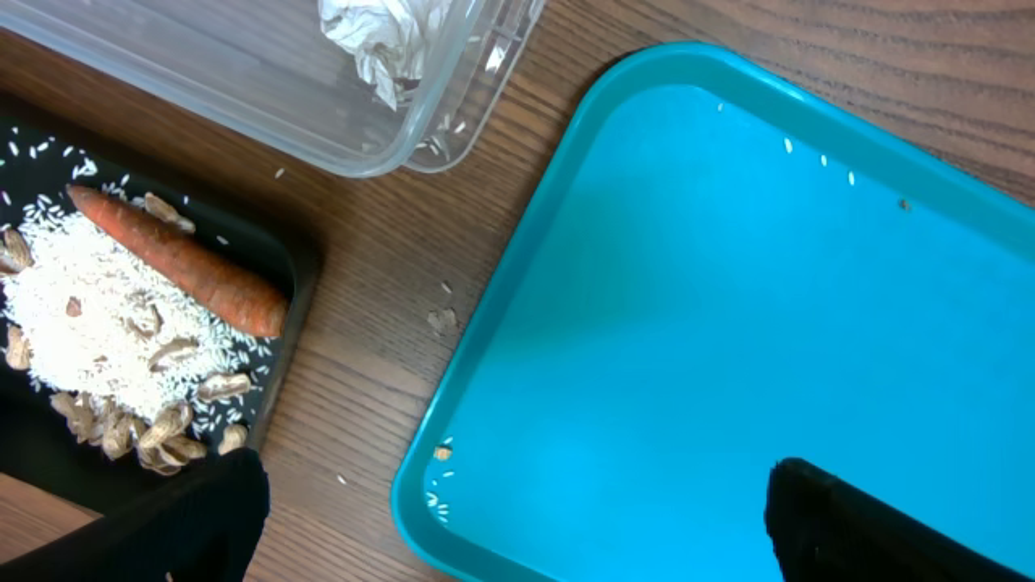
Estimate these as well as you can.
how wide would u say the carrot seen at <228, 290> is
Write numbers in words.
Two centimetres.
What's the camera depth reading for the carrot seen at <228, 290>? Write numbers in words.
Twenty-five centimetres.
